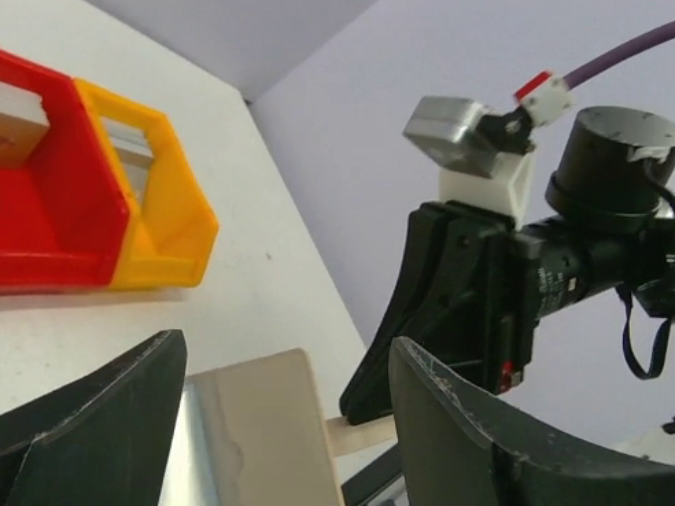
Operator: is pixel (155, 217) behind pixel (659, 143) depth-wise
True or false?
Robot: true
Operator: How much farther than pixel (74, 122) is pixel (465, 30) from the camera? Answer in a sentence.
Robot: The range offset of pixel (465, 30) beyond pixel (74, 122) is 50.1 cm.
Operator: the depth at pixel (482, 62)? Answer in a sentence.
Robot: From the viewpoint of this photo, pixel (482, 62) is 91.8 cm away.
Operator: How much farther off is pixel (546, 362) than pixel (17, 133)? Answer in a sentence.
Robot: Relative to pixel (17, 133), pixel (546, 362) is further back by 40.6 cm.
Operator: What distance separates pixel (17, 133) from pixel (546, 362)? Answer in a sentence.
Robot: The Euclidean distance from pixel (17, 133) to pixel (546, 362) measures 74.5 cm.
Operator: Pixel (659, 143) is how far from pixel (74, 122)? Answer in a sentence.
Robot: The segment joining pixel (74, 122) and pixel (659, 143) has a length of 41.0 cm.
